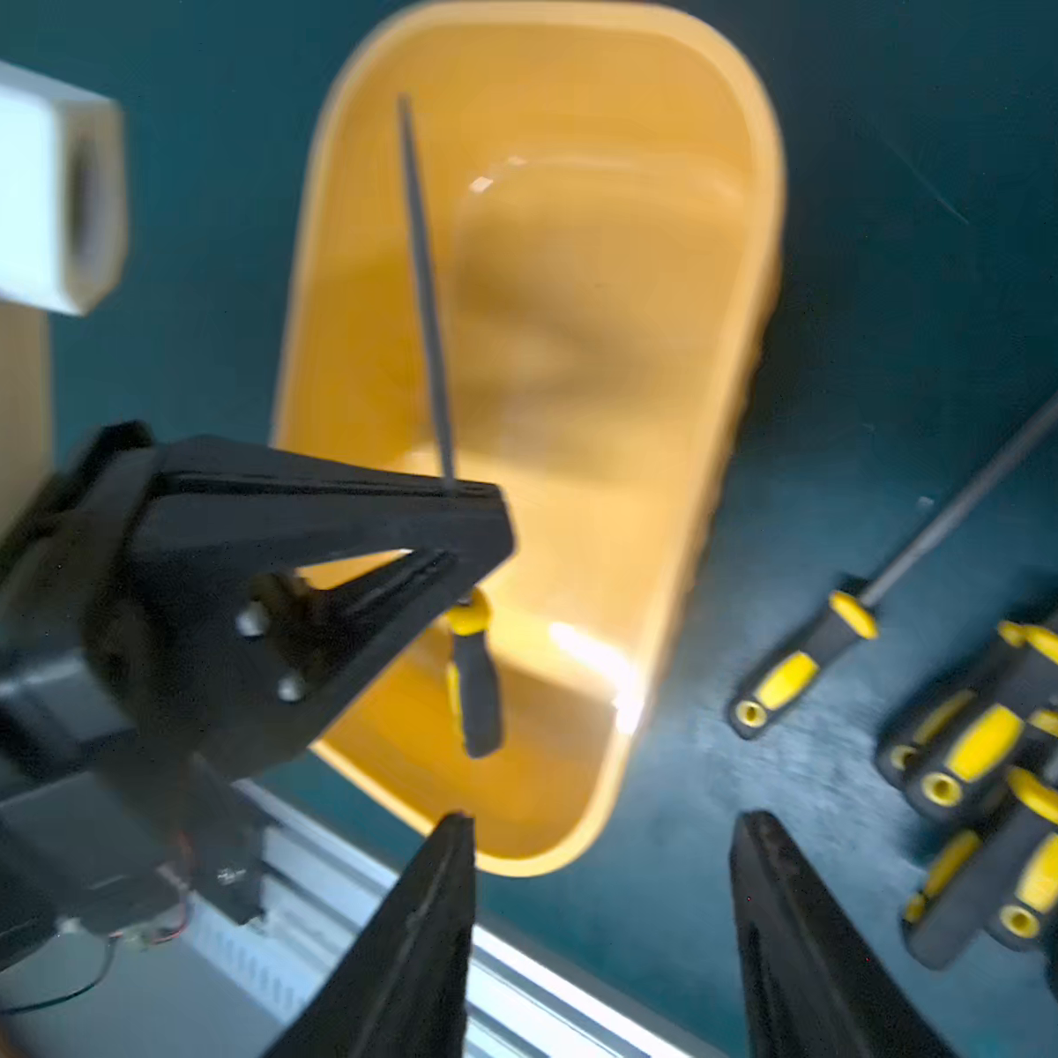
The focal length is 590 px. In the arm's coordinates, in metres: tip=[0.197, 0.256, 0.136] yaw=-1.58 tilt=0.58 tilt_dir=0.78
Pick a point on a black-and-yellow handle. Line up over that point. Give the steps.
Black-and-yellow handle: pixel (473, 688)
Where the gripper would land: (735, 645)
Offset right in the picture ≈ -0.061 m
Offset up in the picture ≈ 0.000 m
Picture right, in the arm's axes = (cos(yaw), sin(yaw)) = (cos(-1.58), sin(-1.58)) = (-0.009, -1.000)
Picture up, in the arm's axes = (-sin(yaw), cos(yaw)) = (1.000, -0.009)
Move = offset right × picture right + offset up × picture up = -0.061 × (-0.009, -1.000) + 0.000 × (1.000, -0.009) = (0.001, 0.061) m
Target = tip + move = (0.197, 0.256) + (0.001, 0.061) = (0.198, 0.317) m
Length of the move = √(0.001² + 0.061²) = 0.061 m
Lined up before moving (within 0.02 m)? 0.061 ≥ 0.02, so no
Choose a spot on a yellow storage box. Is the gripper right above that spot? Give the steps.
Yellow storage box: pixel (643, 275)
Where the gripper would land: (735, 645)
Offset right in the picture ≈ -0.038 m
Offset up in the picture ≈ 0.131 m
Picture right, in the arm's axes = (cos(yaw), sin(yaw)) = (cos(-1.58), sin(-1.58)) = (-0.009, -1.000)
Picture up, in the arm's axes = (-sin(yaw), cos(yaw)) = (1.000, -0.009)
Move = offset right × picture right + offset up × picture up = -0.038 × (-0.009, -1.000) + 0.131 × (1.000, -0.009) = (0.131, 0.037) m
Target = tip + move = (0.197, 0.256) + (0.131, 0.037) = (0.328, 0.293) m
Length of the move = √(0.131² + 0.037²) = 0.136 m
Lined up (within 0.02 m)? 0.136 ≥ 0.02, so no
